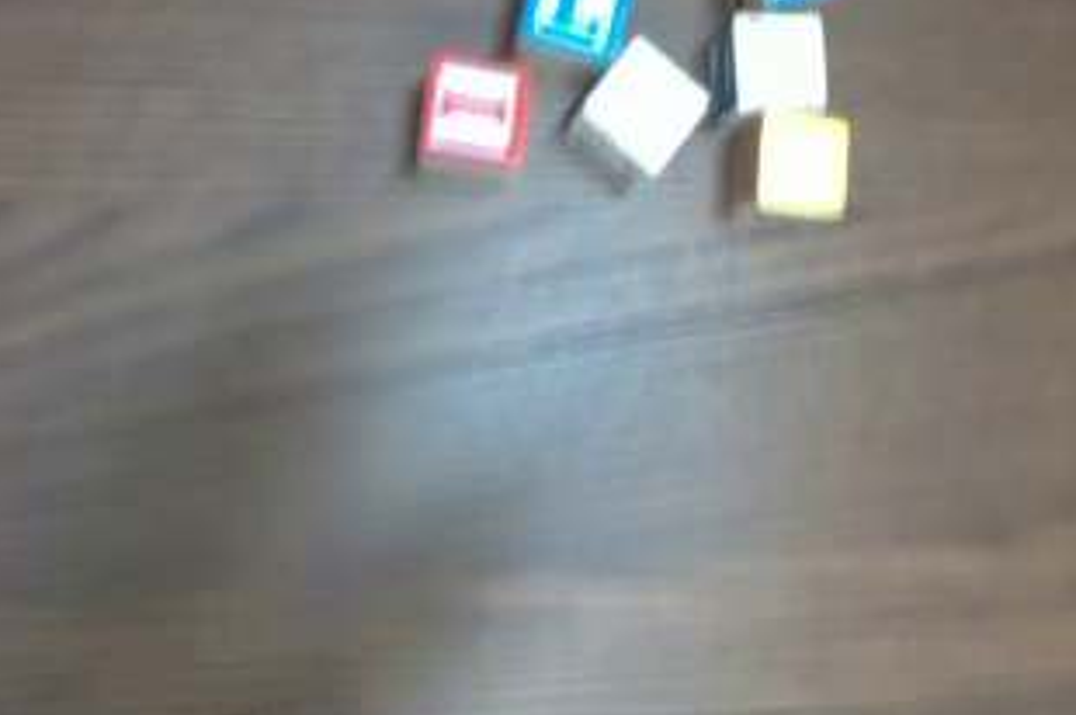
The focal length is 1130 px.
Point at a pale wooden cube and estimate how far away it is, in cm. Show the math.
Position in the image: (768, 74)
Edges: (715, 69), (822, 61)
Size in the image = √((822 - 715)² + (69 - 61)²) = 107 px
Real size ≈ 3.5 cm
Distance = focal length · real size / size in the image = 1130 · 3.5 / 107 = 37.0 cm
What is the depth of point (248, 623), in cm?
34.2
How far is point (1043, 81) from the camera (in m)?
0.421
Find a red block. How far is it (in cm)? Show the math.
Position in the image: (473, 85)
Edges: (471, 169), (481, 58)
Size in the image = √((481 - 471)² + (169 - 58)²) = 111 px
Real size ≈ 3.3 cm
Distance = focal length · real size / size in the image = 1130 · 3.3 / 111 = 33.6 cm
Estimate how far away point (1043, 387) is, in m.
0.419
